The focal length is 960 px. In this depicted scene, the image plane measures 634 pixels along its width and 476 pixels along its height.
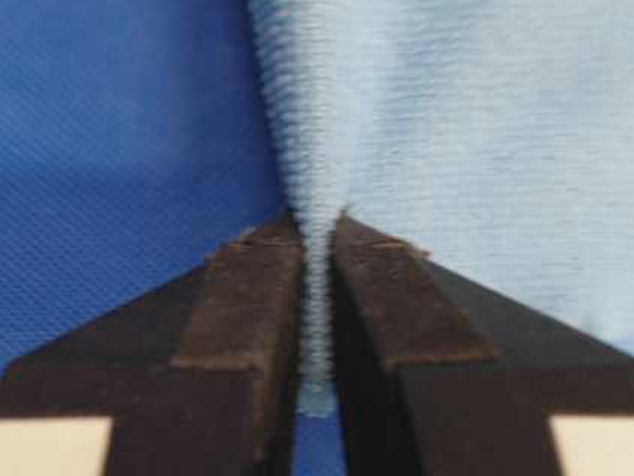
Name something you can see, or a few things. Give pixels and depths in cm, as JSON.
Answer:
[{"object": "towel", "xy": [515, 74], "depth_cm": 17.4}]

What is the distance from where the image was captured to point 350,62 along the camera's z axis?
0.165 metres

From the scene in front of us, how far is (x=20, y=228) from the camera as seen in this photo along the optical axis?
0.158 metres

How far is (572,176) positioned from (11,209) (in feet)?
0.326

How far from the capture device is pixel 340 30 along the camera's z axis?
16.3 centimetres

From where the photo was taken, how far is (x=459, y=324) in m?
0.097

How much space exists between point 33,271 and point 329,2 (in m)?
0.067

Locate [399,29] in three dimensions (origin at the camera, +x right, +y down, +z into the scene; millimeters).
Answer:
(15, -37, 170)

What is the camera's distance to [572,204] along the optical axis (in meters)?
0.177

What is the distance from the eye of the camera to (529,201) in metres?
0.176

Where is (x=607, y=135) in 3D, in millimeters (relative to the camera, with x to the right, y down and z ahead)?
(53, -19, 177)

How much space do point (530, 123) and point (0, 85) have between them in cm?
9.3

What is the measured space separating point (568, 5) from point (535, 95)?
0.017 m

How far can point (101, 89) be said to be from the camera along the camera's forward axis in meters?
0.157

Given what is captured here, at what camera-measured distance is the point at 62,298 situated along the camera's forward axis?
160 millimetres
